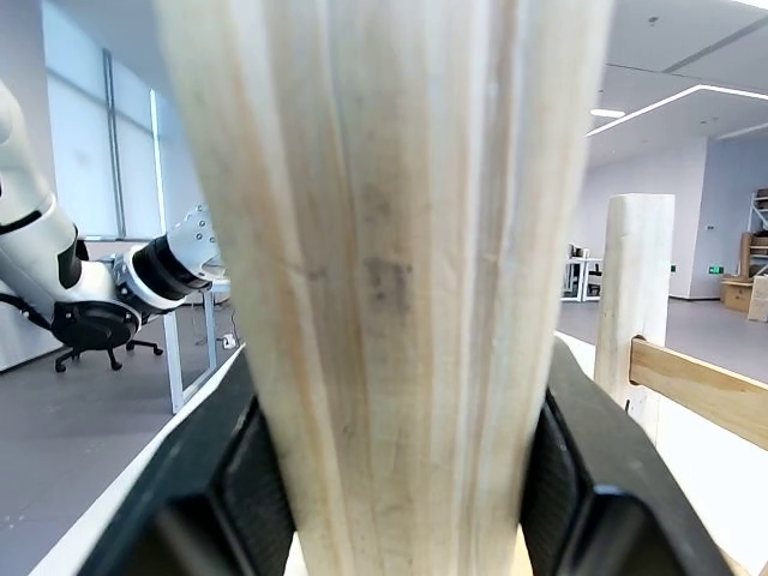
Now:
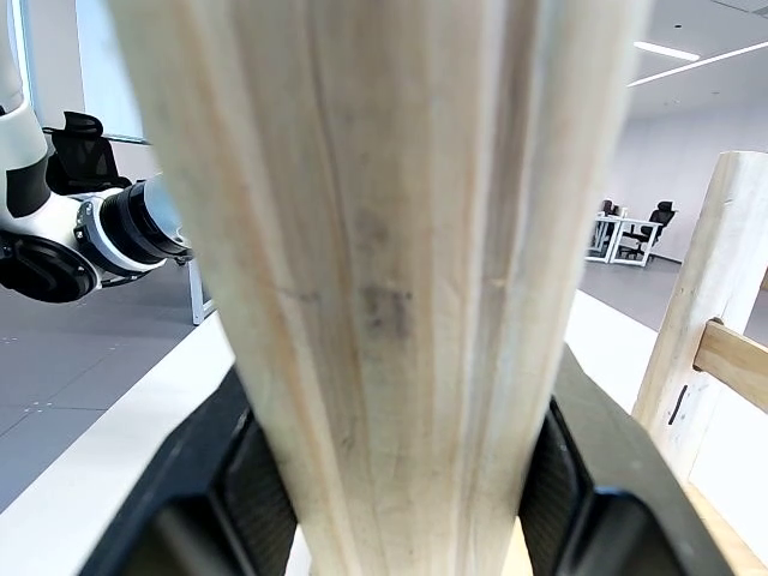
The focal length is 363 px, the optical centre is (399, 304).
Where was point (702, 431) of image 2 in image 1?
hidden
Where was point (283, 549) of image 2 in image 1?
on the gripper
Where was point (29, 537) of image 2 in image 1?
out of view
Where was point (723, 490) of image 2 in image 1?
hidden
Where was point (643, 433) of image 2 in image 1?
on the gripper
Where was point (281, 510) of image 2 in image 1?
on the gripper
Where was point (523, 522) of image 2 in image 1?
on the gripper
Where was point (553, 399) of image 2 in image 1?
on the gripper
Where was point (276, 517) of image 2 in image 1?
on the gripper
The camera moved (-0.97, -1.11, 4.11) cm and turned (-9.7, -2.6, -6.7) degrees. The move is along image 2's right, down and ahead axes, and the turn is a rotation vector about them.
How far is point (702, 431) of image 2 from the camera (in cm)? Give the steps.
Same point in image 1: hidden, so can't triangulate
Depth by eye ≈ 20.5 cm
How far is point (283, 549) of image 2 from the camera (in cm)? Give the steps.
Same point in image 1: it moves with the camera, so can't triangulate
Depth by eye ≈ 6.8 cm
